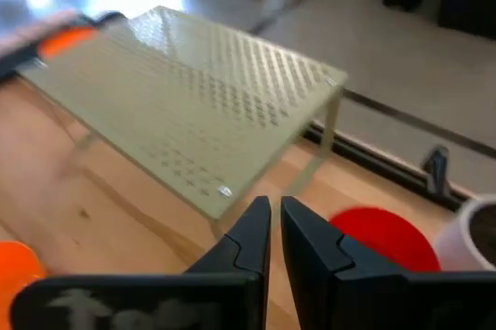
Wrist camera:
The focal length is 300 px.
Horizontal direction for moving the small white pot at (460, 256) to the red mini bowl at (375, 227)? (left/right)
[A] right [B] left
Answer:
B
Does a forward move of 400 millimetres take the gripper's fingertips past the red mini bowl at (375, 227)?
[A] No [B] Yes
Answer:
B
